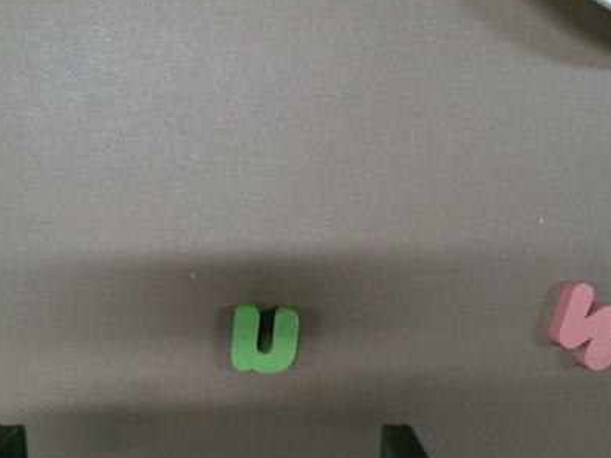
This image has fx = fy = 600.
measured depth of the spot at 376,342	234 mm.
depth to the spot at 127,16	208 mm.
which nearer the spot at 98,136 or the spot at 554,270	The spot at 98,136.
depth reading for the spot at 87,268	213 mm.
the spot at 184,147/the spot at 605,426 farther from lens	The spot at 605,426.
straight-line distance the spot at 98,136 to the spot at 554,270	181 mm.
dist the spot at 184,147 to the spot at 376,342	103 mm.
